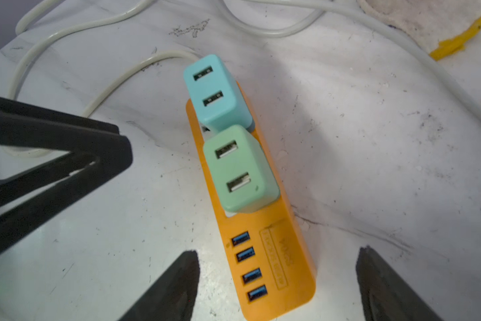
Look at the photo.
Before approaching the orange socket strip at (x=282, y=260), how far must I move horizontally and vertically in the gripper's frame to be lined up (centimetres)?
Shift 0.7 cm right and 4.5 cm down.
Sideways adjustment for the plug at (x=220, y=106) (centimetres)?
2.9 cm left, more or less.
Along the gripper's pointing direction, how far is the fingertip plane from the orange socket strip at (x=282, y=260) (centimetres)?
3.2 cm more.
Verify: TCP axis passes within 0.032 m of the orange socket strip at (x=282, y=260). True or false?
False
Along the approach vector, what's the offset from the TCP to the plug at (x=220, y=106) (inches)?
Approximately 2.4 in.
